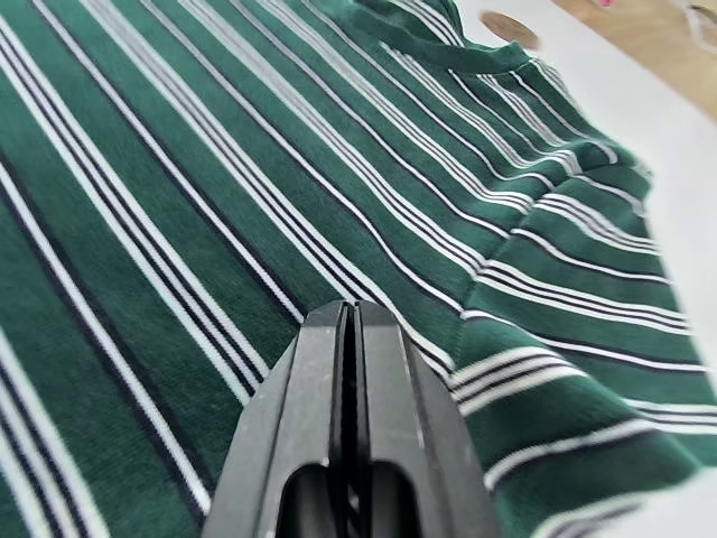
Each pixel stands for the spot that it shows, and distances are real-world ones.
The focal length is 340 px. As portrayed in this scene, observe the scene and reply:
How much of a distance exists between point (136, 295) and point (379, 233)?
0.079 metres

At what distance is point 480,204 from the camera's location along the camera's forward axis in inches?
5.75

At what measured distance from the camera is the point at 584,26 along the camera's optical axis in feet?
0.972

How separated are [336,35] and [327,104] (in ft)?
0.192

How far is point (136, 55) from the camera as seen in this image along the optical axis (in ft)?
0.460

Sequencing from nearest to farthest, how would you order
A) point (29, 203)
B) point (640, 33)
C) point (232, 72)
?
point (29, 203), point (232, 72), point (640, 33)

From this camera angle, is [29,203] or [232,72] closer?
[29,203]

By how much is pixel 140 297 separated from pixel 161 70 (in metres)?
0.107

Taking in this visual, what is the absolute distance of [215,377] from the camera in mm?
87

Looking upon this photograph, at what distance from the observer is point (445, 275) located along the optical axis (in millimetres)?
124

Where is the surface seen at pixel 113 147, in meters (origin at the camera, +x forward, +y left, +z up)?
(0.117, 0.084, 0.049)

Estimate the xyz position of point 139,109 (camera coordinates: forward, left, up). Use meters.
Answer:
(0.128, 0.082, 0.068)

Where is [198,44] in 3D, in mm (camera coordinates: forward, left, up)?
(150, 70, 108)

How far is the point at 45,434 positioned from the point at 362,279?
8.9 cm

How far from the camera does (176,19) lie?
157 millimetres

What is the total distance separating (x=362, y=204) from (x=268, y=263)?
0.045 m

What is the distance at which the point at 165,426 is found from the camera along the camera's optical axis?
0.080 metres

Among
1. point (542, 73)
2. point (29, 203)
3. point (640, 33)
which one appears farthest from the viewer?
point (640, 33)

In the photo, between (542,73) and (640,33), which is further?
(640,33)

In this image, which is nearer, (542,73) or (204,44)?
(204,44)

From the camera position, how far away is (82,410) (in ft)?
0.255

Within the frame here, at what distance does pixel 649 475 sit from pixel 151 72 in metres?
0.220

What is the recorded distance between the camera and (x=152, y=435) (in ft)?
0.258
